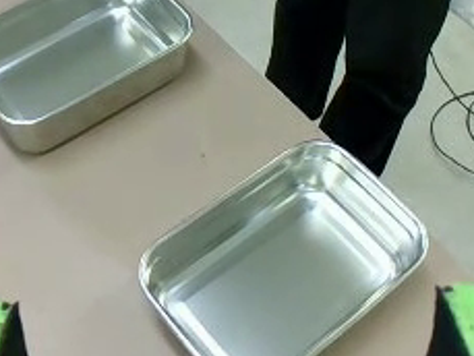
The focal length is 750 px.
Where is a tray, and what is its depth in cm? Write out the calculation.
Position in the image: (259, 282)
Edge pixels: (184, 342), (377, 181)
Apparent size = sqrt((377 - 184)^2 + (342 - 181)^2) = 251 px
True size ≈ 18.3 cm
Distance from the camera = focal length * true size / apparent size = 750 * 18.3 / 251 = 54.7 cm
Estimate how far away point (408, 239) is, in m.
0.527
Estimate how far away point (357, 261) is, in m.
0.553
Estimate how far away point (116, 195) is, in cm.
58.6
